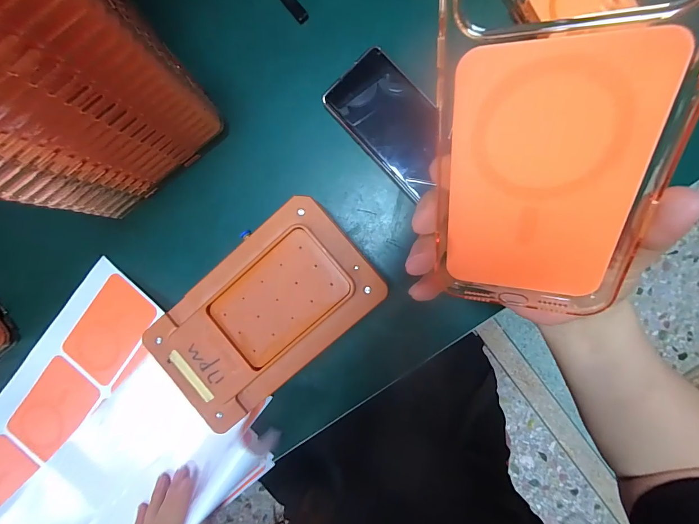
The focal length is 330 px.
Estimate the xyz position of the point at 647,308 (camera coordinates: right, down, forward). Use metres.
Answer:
(0.913, 0.143, 1.025)

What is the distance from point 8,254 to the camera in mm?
375

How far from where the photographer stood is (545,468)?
107.8 cm

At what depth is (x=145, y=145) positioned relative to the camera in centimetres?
28.6

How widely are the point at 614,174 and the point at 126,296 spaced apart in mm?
422

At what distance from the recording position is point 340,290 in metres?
0.28

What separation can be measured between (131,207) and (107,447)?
271mm

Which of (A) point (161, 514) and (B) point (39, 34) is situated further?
(A) point (161, 514)

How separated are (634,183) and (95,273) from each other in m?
0.47

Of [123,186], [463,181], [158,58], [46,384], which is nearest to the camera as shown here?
[463,181]

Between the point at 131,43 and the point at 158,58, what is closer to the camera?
the point at 131,43

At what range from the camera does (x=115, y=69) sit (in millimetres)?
215

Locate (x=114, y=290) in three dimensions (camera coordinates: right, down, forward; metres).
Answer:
(-0.254, 0.031, 0.361)

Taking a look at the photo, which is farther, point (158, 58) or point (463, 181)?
point (158, 58)

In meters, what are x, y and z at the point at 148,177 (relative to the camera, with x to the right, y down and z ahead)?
(-0.197, -0.083, 0.328)

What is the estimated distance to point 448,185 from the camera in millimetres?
158

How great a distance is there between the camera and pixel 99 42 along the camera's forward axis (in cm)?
19.6

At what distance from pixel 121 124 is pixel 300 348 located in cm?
22.2

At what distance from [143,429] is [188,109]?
34.7 centimetres

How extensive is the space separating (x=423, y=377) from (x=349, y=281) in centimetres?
17.2

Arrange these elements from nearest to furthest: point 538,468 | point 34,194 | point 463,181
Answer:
point 463,181, point 34,194, point 538,468

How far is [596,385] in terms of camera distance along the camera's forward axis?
24.6 centimetres

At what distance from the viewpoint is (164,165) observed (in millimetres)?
328
